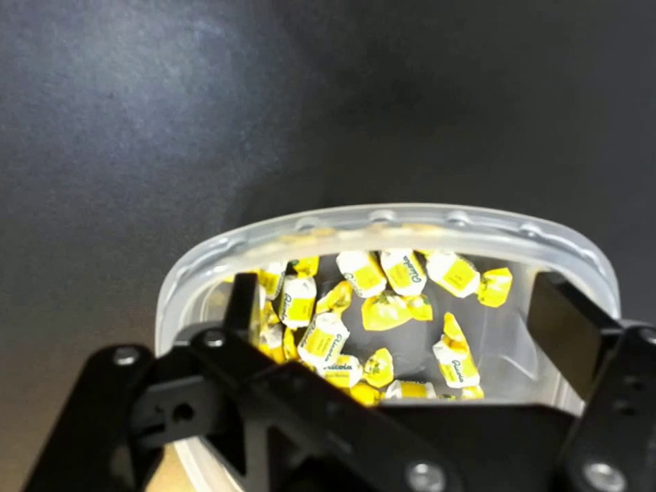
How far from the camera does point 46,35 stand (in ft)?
0.604

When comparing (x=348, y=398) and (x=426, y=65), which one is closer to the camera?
(x=348, y=398)

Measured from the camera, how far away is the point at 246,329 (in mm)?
125

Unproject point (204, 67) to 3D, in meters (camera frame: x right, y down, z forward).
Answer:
(-0.047, -0.068, 0.190)

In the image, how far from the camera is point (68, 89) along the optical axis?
0.194 metres

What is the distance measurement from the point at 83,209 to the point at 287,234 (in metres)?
0.110

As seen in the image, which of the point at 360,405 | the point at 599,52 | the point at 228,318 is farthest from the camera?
the point at 599,52

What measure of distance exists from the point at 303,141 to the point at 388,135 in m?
0.034

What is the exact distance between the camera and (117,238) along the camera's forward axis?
225 millimetres

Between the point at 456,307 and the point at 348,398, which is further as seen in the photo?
the point at 456,307

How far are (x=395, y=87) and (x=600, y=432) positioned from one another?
0.145m

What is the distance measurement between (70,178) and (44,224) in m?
0.029

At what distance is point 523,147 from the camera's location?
0.671 ft

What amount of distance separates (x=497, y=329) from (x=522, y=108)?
0.100 meters

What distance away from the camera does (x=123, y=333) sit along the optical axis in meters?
0.252

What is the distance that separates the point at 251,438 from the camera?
0.318 ft

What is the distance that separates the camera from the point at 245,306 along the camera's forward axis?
133 mm

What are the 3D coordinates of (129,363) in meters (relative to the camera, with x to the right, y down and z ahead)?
(-0.041, 0.025, 0.103)

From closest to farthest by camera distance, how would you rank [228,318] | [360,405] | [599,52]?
[360,405] < [228,318] < [599,52]

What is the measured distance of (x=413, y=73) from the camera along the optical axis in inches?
7.51

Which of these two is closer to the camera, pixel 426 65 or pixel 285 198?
pixel 426 65

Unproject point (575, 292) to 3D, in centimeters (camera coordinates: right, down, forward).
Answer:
(7.0, 1.3, 14.6)

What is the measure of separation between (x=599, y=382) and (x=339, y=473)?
54mm
